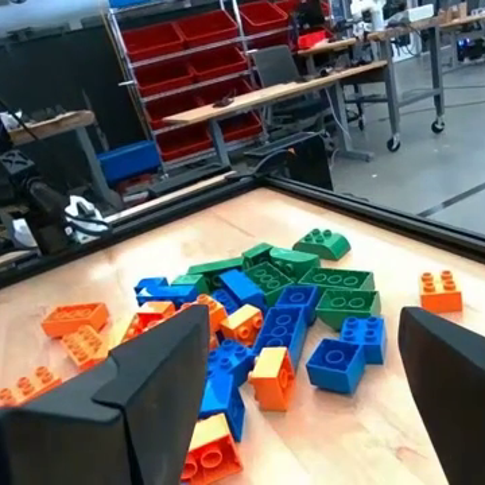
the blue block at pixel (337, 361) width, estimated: 3.8 cm
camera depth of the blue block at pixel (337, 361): 30.7 cm
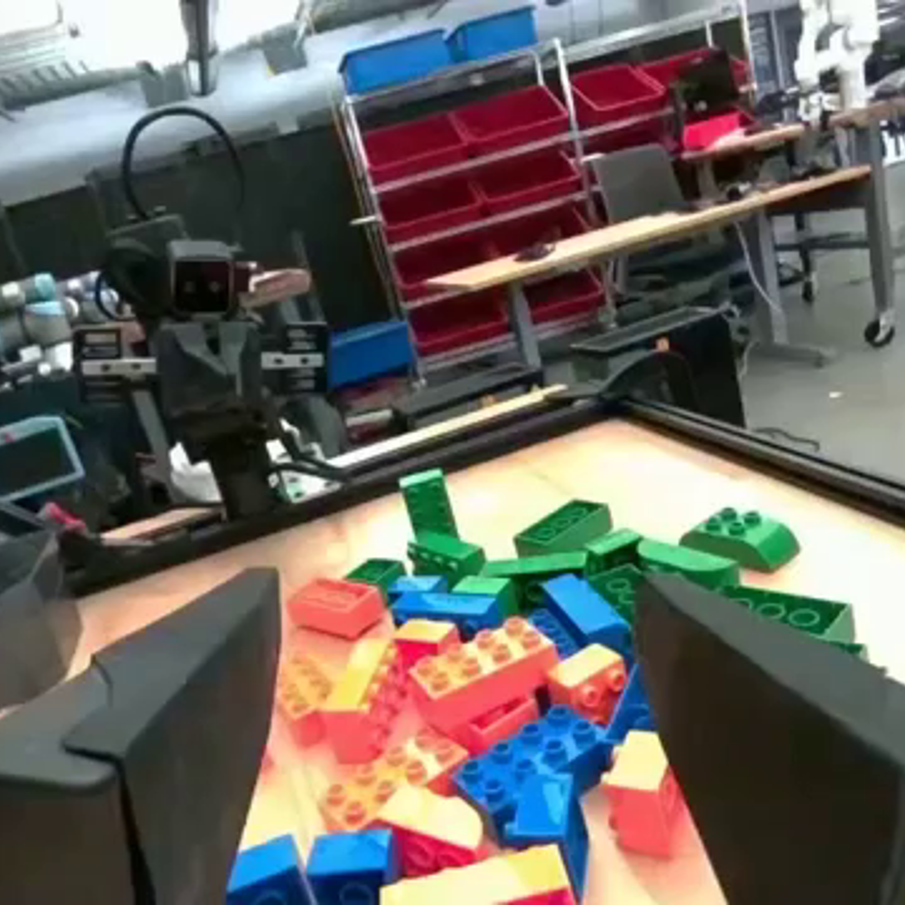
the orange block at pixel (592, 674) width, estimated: 2.9 cm
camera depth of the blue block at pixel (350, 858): 30.1 cm
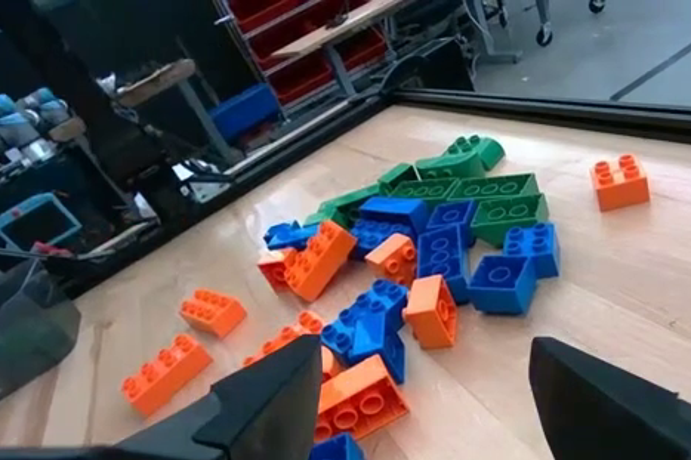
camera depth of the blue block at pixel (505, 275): 29.4 cm
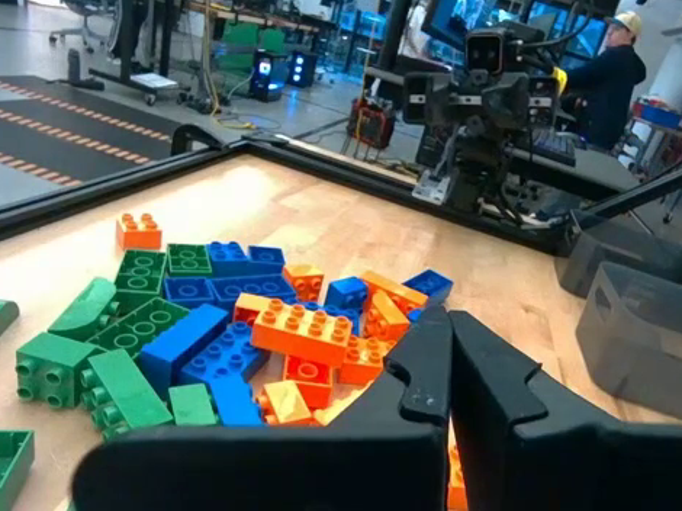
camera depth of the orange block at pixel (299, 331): 31.3 cm
